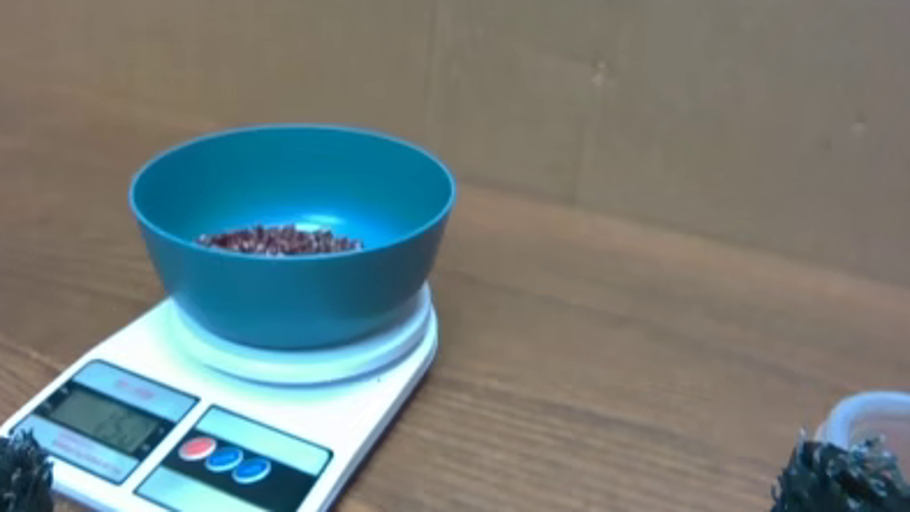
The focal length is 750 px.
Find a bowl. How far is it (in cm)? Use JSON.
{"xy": [334, 179], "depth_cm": 47.4}
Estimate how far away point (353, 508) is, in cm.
33.0
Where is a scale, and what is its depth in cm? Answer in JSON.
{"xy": [204, 434], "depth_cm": 33.8}
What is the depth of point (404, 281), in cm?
36.2
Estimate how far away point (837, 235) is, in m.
0.56
